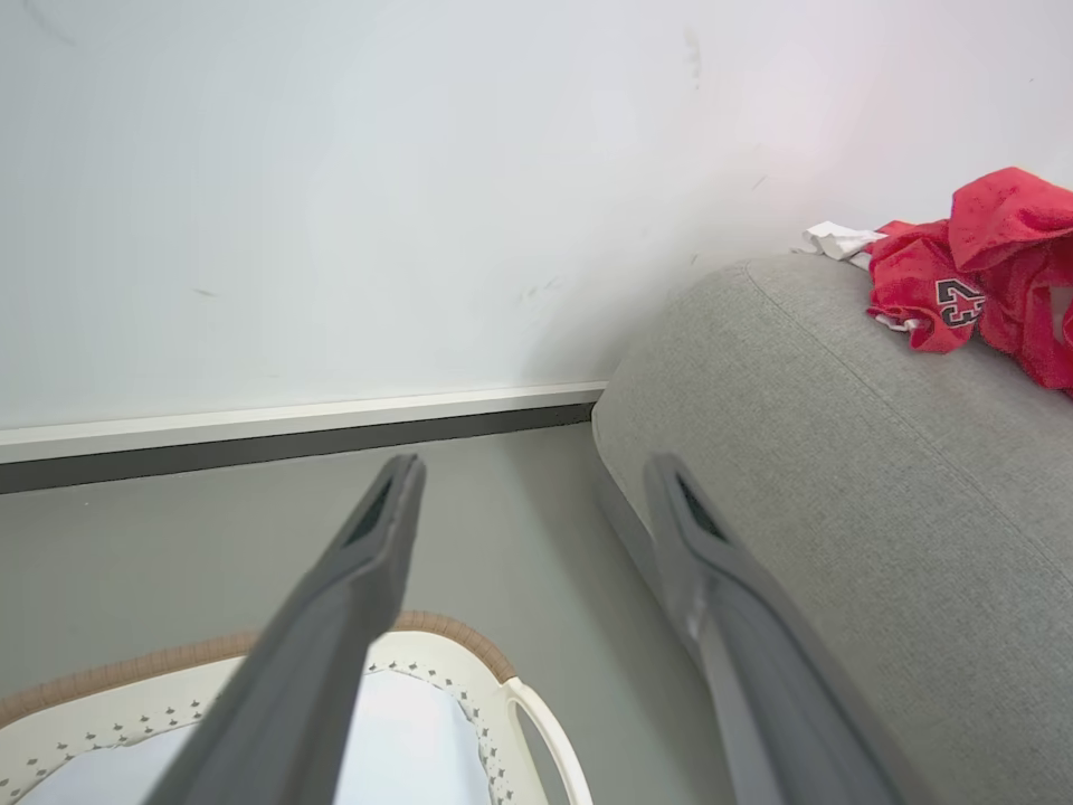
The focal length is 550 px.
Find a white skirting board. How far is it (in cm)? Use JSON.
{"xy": [184, 432], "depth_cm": 47.3}
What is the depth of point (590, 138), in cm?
45.3
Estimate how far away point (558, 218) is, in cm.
49.9
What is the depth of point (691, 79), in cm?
45.2
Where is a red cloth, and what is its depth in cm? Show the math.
Position in the image: (969, 270)
Endpoints: (1000, 350), (1063, 189)
Span in the image = sqrt((1063 - 1000)^2 + (350 - 189)^2) = 173 px
Actual span: about 10.9 cm
Distance from the camera = focal length * actual span / span in the image = 550 * 10.9 / 173 = 34.7 cm
